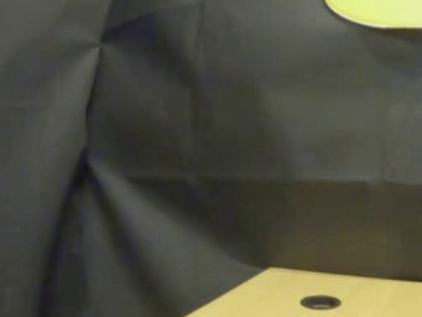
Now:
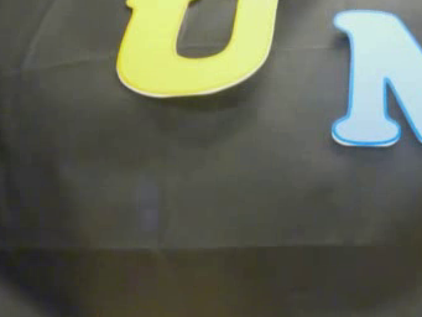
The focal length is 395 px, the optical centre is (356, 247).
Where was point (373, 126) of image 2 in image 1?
out of view
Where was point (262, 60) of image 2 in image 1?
out of view
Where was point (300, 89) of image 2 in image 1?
out of view
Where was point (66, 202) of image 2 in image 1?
[269, 130]
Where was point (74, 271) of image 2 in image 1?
[274, 205]
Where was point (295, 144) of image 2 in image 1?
out of view
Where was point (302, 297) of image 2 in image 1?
out of view
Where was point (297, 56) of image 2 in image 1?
out of view
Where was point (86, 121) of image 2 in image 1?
[292, 48]
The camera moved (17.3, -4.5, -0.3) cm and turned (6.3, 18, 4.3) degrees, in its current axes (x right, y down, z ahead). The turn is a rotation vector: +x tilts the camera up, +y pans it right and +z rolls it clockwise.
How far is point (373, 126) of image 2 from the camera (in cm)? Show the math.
In image 1: out of view, so can't triangulate
Estimated depth ≈ 66.7 cm
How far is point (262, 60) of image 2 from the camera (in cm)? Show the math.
In image 1: out of view, so can't triangulate
Estimated depth ≈ 63.1 cm
